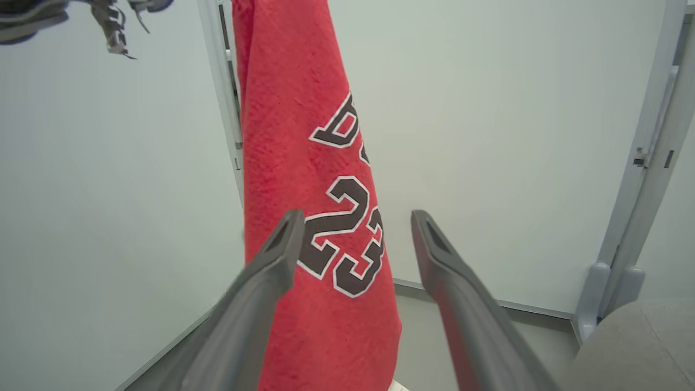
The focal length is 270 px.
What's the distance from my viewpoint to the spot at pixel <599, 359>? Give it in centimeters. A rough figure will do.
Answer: ~37 centimeters
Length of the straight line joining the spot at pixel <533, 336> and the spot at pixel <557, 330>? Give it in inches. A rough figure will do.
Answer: ~3 inches
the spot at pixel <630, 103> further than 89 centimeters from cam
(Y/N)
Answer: N
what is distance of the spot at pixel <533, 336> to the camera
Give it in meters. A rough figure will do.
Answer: ~0.71 meters
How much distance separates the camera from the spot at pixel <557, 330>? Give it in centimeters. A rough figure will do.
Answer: ~72 centimeters
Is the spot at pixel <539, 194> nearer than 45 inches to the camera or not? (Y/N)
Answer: Y
